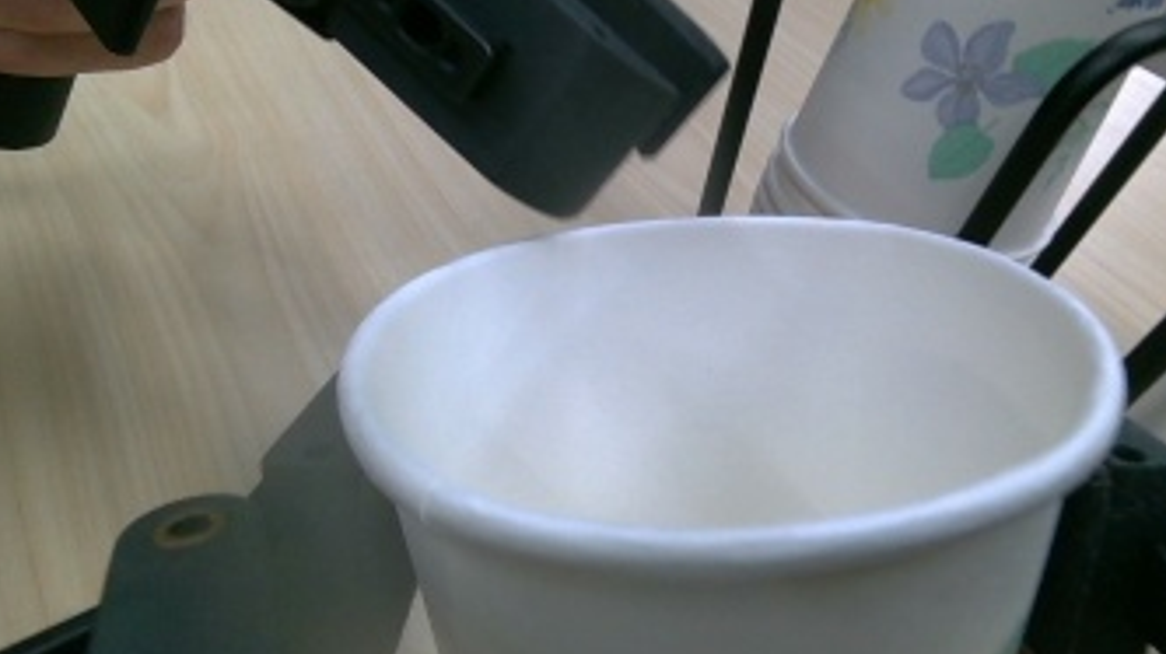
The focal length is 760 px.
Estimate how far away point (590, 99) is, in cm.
9.2
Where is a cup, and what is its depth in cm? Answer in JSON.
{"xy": [726, 431], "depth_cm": 9.3}
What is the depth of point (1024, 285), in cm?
7.3
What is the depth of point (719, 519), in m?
0.094
